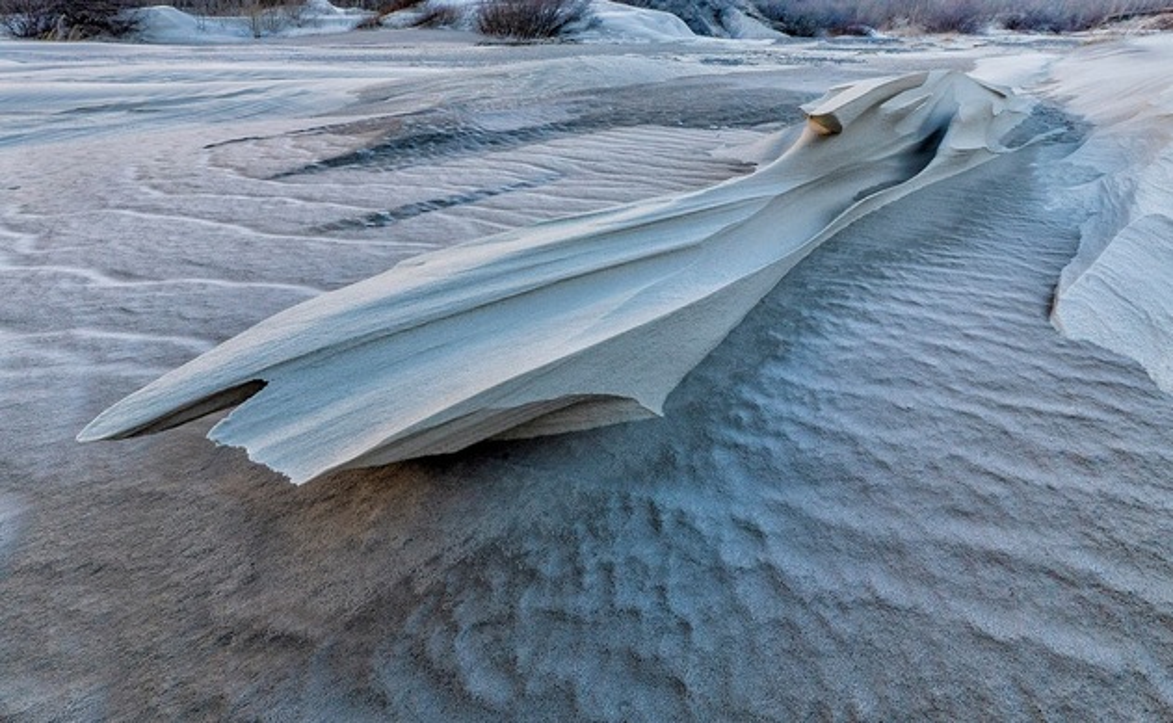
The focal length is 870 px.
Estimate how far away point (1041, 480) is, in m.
1.284
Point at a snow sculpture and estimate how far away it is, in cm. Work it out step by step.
Location: (562, 303)
Edge pixels: (79, 437), (1023, 110)
Apparent size = sqrt((1023 - 79)^2 + (437 - 110)^2) = 999 px
True size: about 170.0 cm
Depth = focal length * true size / apparent size = 870 * 170.0 / 999 = 148.0 cm
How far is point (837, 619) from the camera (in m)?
1.079
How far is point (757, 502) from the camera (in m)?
1.272
